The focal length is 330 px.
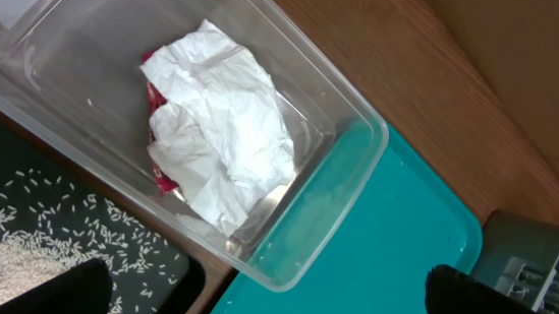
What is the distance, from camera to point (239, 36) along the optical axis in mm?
336

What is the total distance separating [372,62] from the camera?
43.2cm

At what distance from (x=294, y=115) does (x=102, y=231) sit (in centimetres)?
23.4

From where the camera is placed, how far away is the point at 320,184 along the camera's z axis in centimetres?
37.9

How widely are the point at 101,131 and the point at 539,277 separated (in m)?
0.55

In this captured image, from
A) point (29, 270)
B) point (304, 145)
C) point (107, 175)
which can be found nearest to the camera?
point (107, 175)

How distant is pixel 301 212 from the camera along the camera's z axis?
37.5 centimetres

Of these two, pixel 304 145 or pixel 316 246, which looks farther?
pixel 304 145

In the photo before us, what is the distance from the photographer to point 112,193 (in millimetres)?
317

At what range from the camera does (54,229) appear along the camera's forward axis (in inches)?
11.70

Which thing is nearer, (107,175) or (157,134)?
(107,175)

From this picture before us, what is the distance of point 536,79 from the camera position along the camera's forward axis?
0.46 meters

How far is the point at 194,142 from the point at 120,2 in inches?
6.18

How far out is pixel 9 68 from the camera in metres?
0.28

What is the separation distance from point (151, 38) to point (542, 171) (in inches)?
25.51

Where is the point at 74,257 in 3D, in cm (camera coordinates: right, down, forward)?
(-19.4, 9.5, 30.4)

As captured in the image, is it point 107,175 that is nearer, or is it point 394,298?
point 107,175

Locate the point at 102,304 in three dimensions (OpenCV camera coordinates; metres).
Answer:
(-0.049, 0.041, 0.090)

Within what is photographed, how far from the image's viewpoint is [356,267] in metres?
0.43

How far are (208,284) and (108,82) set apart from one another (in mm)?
232

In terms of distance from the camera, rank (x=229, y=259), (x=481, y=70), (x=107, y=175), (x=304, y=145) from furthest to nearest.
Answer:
(x=481, y=70)
(x=304, y=145)
(x=229, y=259)
(x=107, y=175)

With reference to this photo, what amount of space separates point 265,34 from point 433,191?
12.81 inches

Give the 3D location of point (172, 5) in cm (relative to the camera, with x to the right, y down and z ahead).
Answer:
(-10.7, -15.2, 32.9)
